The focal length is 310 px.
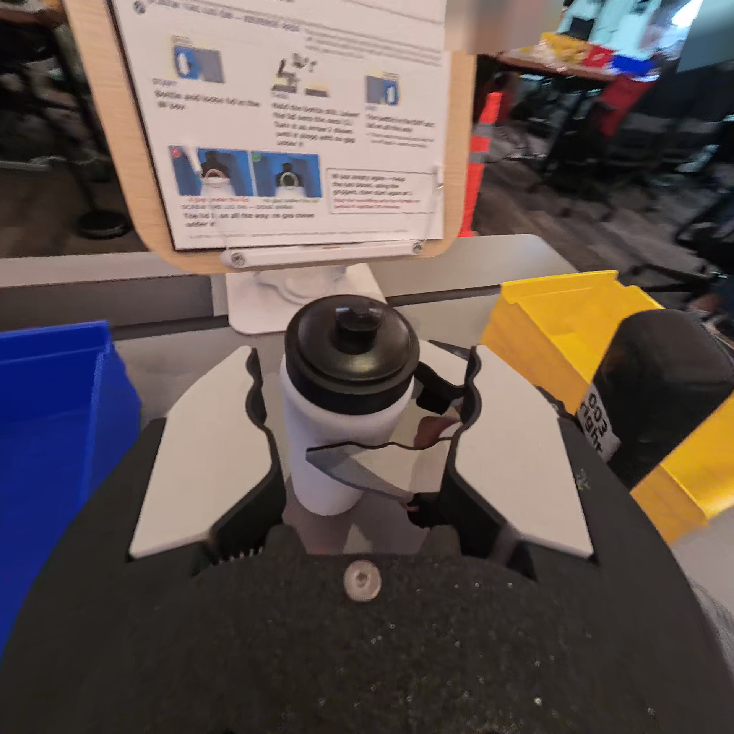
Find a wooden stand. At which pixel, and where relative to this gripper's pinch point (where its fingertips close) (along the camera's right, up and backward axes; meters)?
(456, 145), offset (0.100, 0.235, -0.198)

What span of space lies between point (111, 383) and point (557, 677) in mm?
310

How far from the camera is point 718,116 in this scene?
238.6cm

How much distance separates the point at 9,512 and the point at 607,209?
3.744m

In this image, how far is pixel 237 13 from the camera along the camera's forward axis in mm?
239

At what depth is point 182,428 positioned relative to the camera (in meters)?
0.083

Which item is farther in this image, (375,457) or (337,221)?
(337,221)

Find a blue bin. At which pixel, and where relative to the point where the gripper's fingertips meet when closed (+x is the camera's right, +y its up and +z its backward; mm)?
[51, 417], offset (-305, -59, -156)

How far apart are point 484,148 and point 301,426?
6.538 feet

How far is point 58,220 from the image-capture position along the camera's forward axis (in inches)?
59.64

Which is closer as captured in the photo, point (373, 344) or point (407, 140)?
point (373, 344)

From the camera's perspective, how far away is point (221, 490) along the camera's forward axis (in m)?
0.067

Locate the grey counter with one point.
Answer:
(457,254)

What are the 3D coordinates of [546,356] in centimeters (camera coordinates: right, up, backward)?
(19.9, 1.2, -34.2)

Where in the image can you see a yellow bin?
(556, 329)

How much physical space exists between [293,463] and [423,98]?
1.212 feet

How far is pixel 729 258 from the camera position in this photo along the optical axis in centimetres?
144.6

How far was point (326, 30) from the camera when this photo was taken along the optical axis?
0.263 meters

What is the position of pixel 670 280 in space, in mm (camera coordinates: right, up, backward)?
(1991, 566, -2021)

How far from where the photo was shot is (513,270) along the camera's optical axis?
0.600 m
